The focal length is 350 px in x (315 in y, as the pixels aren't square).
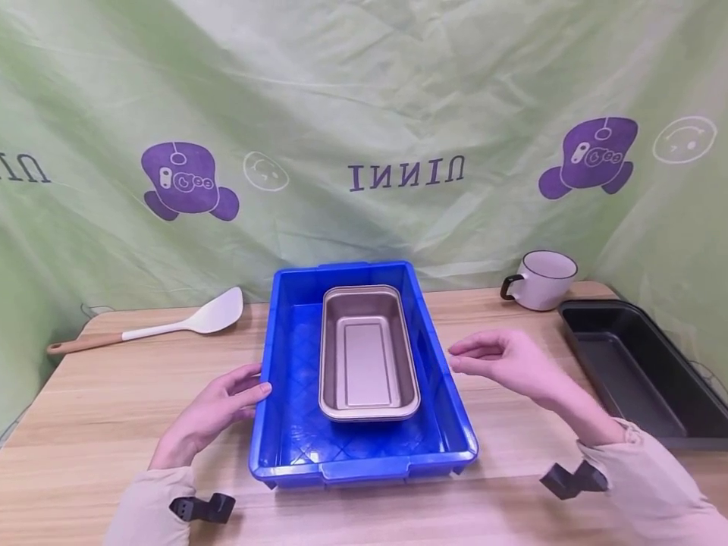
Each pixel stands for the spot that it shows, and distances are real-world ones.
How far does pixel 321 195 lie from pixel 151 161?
0.24 m

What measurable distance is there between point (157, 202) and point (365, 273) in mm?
355

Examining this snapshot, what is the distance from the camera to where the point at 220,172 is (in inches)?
20.45

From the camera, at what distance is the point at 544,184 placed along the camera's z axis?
0.59 m

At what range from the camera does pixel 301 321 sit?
0.64 m

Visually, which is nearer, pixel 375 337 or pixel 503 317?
pixel 375 337

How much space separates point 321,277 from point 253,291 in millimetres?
145

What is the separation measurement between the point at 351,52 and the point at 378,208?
23.4 centimetres

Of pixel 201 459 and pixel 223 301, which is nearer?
pixel 201 459

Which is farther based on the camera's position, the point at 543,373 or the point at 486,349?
the point at 486,349

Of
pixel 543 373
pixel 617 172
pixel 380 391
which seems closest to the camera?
pixel 543 373

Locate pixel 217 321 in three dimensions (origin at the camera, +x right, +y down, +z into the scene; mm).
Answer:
(-266, 98, 624)

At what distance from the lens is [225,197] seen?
0.54m

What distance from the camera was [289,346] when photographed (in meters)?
0.60

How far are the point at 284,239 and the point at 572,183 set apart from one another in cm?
47.7

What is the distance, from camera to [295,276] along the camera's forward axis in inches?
24.90

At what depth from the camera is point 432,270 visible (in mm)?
666

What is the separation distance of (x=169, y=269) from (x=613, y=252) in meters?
0.81

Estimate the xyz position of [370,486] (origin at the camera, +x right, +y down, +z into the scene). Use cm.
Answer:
(0.8, 28.7, 43.0)

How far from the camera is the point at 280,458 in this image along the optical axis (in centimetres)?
43.9

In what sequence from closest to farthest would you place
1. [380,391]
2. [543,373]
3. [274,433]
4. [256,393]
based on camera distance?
[543,373]
[256,393]
[274,433]
[380,391]

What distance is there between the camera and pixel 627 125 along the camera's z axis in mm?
535

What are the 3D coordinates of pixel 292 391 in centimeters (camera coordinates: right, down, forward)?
(-10.9, 19.9, 53.0)
